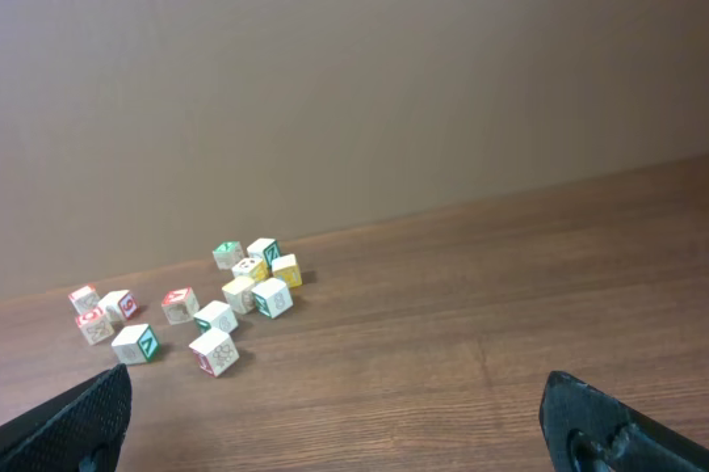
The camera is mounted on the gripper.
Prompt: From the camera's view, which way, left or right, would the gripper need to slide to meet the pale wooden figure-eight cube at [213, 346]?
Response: left

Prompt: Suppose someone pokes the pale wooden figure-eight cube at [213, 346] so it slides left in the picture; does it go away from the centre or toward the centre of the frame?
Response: away from the centre

